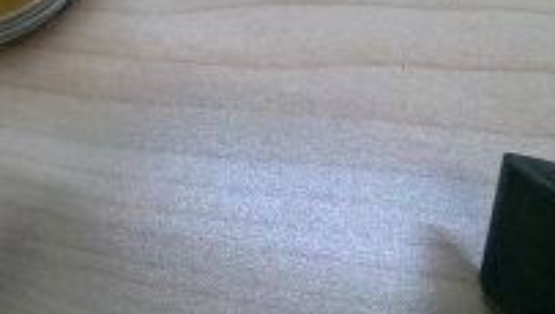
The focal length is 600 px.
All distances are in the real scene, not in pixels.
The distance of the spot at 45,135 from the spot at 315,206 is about 2.9 inches.
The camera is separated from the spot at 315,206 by 6.1 inches.
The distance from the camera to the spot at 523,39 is 7.4 inches.
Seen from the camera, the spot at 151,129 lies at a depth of 6.2 inches.
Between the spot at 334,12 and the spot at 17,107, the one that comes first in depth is the spot at 17,107.
